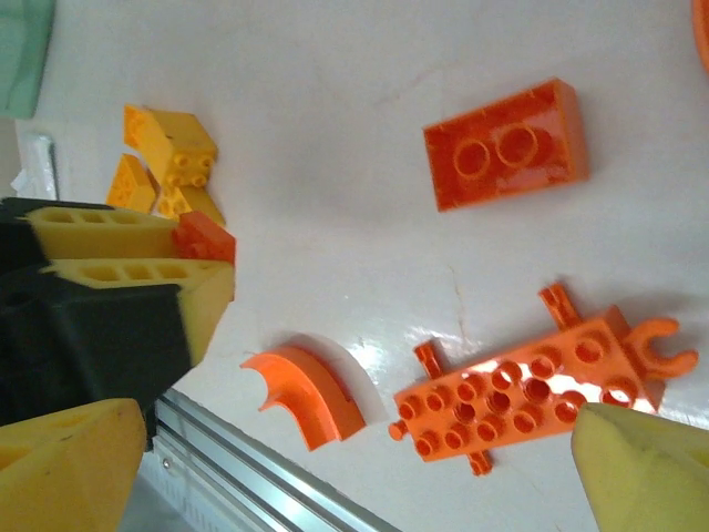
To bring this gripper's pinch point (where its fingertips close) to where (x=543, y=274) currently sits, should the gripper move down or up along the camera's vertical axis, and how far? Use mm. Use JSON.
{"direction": "up", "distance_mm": 31}

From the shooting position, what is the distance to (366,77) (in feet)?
0.66

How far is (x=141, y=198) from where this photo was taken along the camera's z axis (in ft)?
1.10

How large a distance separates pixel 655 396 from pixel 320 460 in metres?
0.19

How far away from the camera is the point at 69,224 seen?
0.16 meters

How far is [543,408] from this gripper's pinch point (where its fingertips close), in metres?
0.09

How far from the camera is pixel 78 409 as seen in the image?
0.278 ft

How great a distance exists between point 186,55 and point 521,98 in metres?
0.25

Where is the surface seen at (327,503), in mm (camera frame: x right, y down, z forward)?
(-16, 148, 269)

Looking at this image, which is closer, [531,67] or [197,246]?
[531,67]

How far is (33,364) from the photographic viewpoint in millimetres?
123

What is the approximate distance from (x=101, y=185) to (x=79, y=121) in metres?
0.08

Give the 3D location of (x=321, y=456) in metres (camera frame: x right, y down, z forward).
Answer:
(-0.019, 0.115, 0.264)

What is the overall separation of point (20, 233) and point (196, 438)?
0.28 meters

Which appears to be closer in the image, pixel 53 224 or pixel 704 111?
pixel 704 111

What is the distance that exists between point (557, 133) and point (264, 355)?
193mm

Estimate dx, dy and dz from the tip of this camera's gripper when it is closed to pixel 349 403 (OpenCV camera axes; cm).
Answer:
(-0.3, 4.1, 14.0)

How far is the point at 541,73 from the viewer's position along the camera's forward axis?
0.15 meters

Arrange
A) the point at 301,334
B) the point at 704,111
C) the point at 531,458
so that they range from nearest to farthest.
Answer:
the point at 704,111 → the point at 531,458 → the point at 301,334

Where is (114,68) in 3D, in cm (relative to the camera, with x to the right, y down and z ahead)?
(-20.3, -16.9, 36.7)

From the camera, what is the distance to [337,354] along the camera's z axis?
0.24 m

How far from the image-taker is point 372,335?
22.2 centimetres

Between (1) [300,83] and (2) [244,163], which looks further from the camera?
(2) [244,163]

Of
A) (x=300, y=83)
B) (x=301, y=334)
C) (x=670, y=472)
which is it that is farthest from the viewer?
(x=301, y=334)

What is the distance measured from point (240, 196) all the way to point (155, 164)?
6.0 centimetres

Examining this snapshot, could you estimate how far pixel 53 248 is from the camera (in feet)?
0.52

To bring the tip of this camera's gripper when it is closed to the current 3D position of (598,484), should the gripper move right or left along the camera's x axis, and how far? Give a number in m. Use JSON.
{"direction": "right", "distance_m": 0.048}
